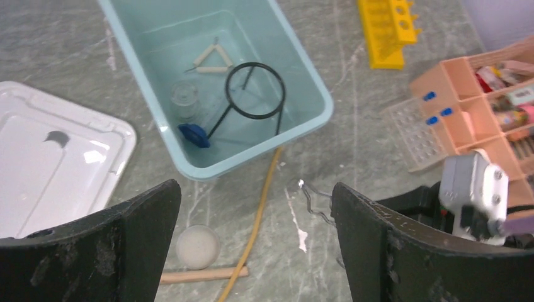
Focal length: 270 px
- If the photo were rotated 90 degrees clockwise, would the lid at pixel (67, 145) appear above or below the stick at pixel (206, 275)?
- above
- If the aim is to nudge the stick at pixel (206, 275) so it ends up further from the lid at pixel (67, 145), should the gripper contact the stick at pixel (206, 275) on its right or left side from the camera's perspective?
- left
